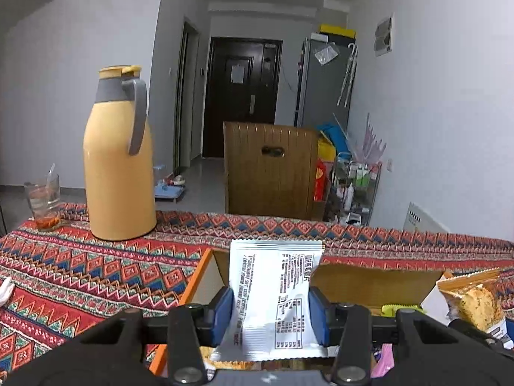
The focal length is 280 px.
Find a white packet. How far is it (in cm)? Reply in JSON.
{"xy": [269, 272], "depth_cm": 14.7}
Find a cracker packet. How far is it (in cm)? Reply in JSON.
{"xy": [471, 298], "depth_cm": 15.6}
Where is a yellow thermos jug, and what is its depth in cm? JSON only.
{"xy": [118, 139], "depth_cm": 38.8}
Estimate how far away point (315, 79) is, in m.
2.600
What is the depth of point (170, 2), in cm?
202.5
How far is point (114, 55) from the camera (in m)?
2.005
